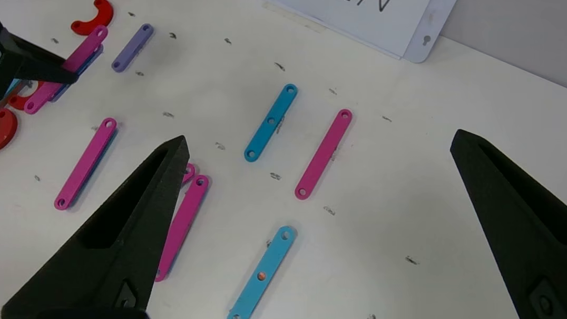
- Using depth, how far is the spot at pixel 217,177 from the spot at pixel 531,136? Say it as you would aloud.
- Thirty-nine centimetres
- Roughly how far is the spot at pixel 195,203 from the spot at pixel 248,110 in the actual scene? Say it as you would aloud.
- Fourteen centimetres
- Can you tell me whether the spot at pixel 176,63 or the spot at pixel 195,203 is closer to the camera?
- The spot at pixel 195,203
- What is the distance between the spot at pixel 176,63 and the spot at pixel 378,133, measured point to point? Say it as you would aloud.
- Thirty centimetres
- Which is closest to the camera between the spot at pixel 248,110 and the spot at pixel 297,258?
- The spot at pixel 297,258
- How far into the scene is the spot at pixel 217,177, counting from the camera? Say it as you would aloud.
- Forty-three centimetres
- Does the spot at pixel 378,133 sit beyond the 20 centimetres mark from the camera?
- Yep
